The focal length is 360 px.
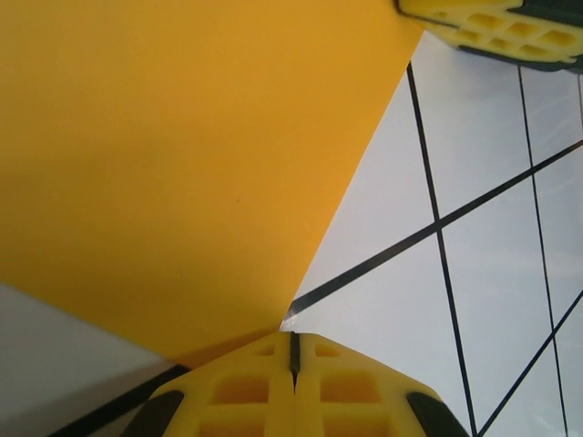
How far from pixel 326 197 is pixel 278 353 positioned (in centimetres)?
4.7

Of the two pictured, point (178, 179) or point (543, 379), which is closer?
point (178, 179)

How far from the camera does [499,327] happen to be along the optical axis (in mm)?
173

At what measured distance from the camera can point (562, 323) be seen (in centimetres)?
22.5

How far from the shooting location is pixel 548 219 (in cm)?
21.3

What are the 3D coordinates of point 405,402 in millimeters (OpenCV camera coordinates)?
(20, 31, 60)

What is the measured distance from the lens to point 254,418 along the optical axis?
0.058 m

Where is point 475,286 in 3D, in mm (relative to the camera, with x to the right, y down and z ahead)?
(83, 29, 159)

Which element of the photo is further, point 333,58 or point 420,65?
point 420,65

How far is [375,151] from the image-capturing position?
0.120 metres

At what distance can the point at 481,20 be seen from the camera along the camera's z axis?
0.119 meters

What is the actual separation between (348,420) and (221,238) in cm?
4.7

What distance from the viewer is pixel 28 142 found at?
0.064 m

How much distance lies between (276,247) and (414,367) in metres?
0.077

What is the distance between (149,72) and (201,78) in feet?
0.039

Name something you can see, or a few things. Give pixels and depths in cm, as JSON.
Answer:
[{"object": "paper", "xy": [183, 164], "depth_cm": 8.1}]

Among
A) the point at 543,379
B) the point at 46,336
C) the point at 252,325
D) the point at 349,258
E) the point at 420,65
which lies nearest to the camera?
the point at 46,336

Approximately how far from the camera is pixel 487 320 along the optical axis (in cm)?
16.5
